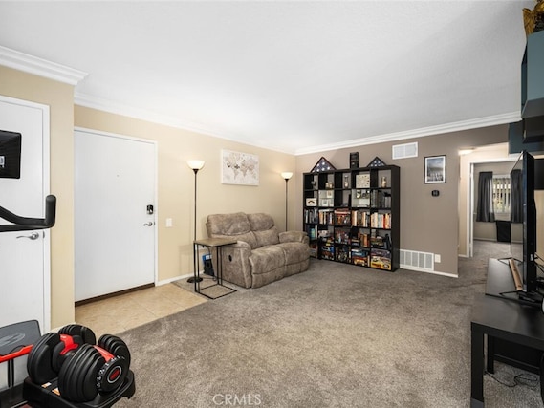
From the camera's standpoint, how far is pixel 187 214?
416cm

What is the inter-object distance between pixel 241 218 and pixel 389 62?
3.09 m

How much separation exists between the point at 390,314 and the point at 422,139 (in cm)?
313

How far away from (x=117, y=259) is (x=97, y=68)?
220cm

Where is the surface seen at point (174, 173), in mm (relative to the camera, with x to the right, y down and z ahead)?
(-1446, -454, 3982)

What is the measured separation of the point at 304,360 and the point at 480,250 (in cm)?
647

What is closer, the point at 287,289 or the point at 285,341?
the point at 285,341

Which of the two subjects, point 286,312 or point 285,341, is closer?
point 285,341

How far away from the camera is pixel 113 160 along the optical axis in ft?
11.0

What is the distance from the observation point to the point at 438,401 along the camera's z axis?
5.38 ft

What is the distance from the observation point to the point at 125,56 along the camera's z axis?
229cm

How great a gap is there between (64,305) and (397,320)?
321 centimetres

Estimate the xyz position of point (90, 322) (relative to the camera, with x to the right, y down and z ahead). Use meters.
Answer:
(-1.82, 1.19, 2.69)

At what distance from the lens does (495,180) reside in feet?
25.4

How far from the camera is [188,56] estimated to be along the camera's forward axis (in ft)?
7.49

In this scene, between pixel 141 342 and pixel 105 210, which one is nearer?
pixel 141 342

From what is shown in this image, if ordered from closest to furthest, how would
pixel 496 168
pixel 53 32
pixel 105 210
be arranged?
pixel 53 32 < pixel 105 210 < pixel 496 168

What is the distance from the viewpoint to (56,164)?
7.96 ft

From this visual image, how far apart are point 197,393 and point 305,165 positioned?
5081 millimetres

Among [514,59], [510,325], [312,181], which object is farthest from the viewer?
[312,181]

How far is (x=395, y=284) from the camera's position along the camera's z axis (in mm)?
3876

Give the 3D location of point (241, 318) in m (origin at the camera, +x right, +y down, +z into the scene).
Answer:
(-0.31, 1.17, 2.75)

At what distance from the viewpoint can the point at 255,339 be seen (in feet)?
7.70
